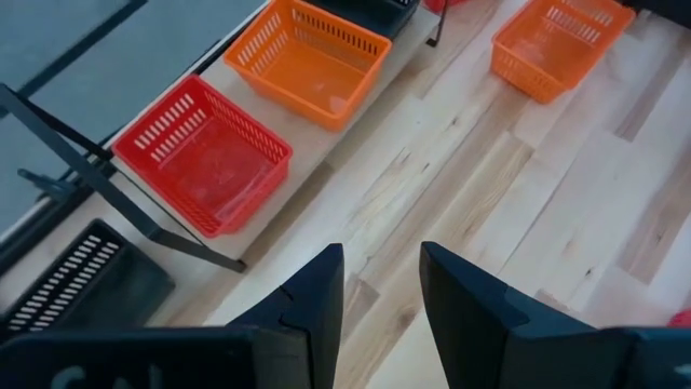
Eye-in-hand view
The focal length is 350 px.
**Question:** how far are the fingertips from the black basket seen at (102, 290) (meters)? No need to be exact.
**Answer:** 0.42 m

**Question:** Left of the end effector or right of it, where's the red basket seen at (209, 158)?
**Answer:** Left

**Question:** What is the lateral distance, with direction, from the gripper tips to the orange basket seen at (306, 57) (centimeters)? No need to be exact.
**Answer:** Left 7 cm

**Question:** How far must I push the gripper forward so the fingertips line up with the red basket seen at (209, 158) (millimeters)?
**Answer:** 295 mm

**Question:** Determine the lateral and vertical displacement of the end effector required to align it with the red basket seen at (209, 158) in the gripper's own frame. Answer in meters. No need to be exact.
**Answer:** Left 0.17 m and down 0.04 m

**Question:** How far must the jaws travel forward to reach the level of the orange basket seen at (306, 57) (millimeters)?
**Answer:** 376 mm

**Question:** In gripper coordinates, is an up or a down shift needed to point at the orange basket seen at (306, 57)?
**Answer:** Up

